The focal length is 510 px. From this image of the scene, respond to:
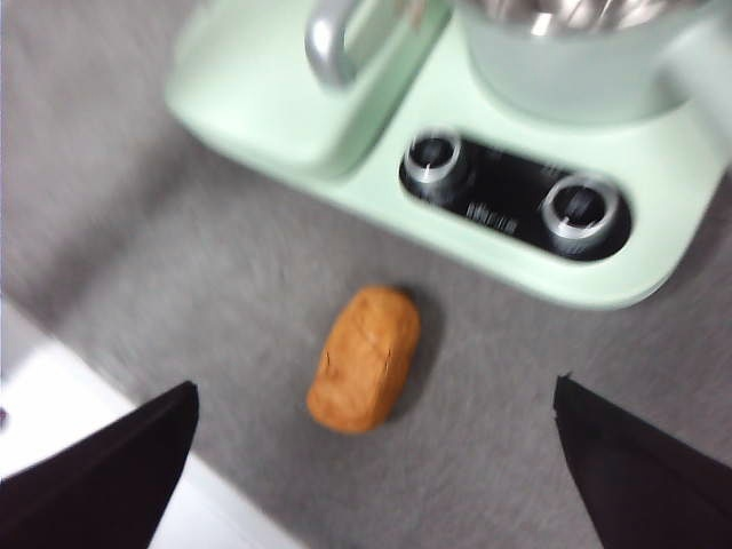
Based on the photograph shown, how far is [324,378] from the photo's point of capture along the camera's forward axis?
0.30 metres

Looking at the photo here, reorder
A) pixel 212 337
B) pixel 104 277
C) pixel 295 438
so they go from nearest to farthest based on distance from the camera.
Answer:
pixel 295 438 < pixel 212 337 < pixel 104 277

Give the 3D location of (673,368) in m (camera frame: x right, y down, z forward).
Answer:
(0.164, 0.053, 0.285)

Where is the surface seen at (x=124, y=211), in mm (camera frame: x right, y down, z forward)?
(-224, -55, 463)

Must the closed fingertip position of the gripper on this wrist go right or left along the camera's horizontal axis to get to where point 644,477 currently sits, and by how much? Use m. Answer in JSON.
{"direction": "right", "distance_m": 0.044}

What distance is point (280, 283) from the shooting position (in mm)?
386

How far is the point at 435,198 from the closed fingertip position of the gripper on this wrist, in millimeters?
195

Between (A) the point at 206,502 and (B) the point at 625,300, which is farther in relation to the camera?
(A) the point at 206,502

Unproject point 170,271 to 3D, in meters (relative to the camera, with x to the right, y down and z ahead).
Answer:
(-0.167, -0.001, 0.424)

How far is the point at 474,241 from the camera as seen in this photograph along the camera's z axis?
0.951ft

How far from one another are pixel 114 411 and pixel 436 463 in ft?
0.84

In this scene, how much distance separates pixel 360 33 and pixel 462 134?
0.08 m

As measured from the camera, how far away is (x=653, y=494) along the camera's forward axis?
0.09 meters

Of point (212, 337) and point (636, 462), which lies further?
point (212, 337)

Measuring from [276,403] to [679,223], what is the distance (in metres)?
0.27

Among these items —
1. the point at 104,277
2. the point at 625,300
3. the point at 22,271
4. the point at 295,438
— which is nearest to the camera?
the point at 625,300

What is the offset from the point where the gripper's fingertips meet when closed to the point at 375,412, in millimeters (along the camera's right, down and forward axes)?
(-1, 52, 177)

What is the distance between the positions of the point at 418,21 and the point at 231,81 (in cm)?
12.8

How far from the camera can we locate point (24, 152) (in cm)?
53.6

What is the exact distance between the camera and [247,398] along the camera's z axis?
368 millimetres

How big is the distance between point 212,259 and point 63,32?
37.6cm

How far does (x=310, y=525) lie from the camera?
327 millimetres

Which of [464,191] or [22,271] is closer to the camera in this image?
[464,191]

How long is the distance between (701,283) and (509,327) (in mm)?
108

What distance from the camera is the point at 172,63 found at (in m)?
0.50

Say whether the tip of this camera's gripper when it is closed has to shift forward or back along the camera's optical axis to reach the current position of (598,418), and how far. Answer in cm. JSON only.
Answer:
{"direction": "back", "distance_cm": 2.3}

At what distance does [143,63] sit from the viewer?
1.686 ft
